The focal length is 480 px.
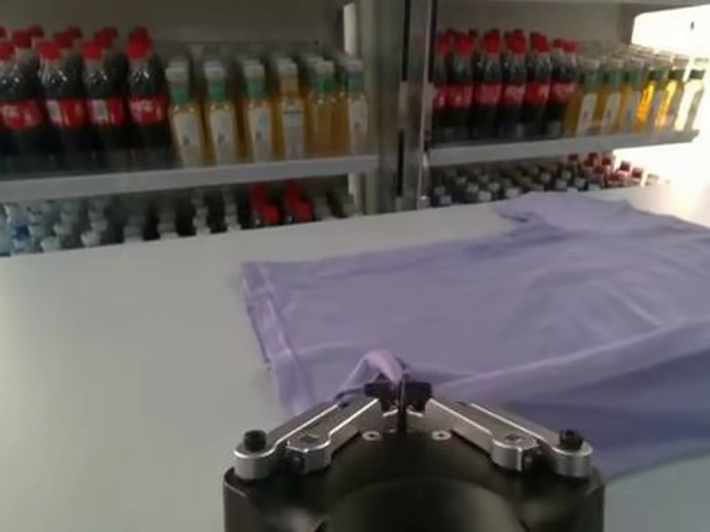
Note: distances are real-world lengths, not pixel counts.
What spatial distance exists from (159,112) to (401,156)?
48.8 cm

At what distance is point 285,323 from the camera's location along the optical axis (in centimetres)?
38.6

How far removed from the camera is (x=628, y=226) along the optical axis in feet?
1.83

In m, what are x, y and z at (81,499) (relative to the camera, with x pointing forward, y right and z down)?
(0.252, -0.145, 0.124)

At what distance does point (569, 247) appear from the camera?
1.668 ft

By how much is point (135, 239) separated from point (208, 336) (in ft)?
2.50

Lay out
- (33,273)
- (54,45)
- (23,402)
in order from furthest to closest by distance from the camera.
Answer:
(54,45) > (33,273) > (23,402)

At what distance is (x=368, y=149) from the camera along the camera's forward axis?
42.38 inches

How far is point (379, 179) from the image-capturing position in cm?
110.6

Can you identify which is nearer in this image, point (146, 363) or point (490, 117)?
point (146, 363)

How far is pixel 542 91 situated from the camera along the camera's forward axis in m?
1.15

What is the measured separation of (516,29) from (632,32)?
20.04 inches

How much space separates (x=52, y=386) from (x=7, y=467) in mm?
65

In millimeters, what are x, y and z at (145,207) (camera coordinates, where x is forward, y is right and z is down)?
(1187, -516, -144)

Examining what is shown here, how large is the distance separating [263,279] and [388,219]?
0.648 ft

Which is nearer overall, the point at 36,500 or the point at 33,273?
the point at 36,500

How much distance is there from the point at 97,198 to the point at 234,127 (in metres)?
0.43

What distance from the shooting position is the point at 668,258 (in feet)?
1.57

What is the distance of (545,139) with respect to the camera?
46.79 inches

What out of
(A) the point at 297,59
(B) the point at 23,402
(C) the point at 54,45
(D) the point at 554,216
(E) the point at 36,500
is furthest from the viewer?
(A) the point at 297,59

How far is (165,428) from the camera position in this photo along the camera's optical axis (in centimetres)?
29.4

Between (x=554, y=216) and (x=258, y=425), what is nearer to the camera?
(x=258, y=425)

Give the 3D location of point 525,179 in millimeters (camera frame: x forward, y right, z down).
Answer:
(1376, 497, -250)
